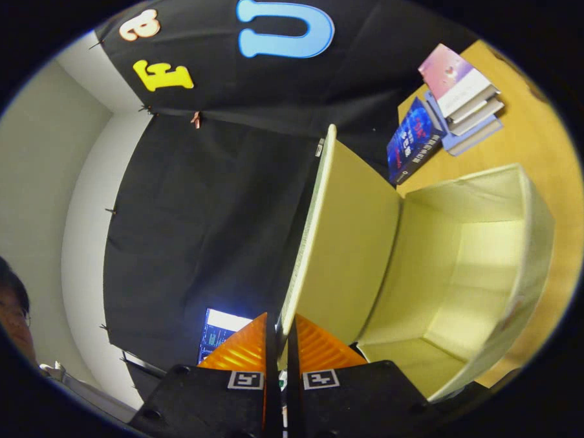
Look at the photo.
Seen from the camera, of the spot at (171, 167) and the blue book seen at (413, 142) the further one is the spot at (171, 167).
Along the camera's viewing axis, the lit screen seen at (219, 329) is 803 millimetres out.
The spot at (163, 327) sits 926 millimetres from the camera.
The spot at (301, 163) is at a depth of 1057 millimetres.
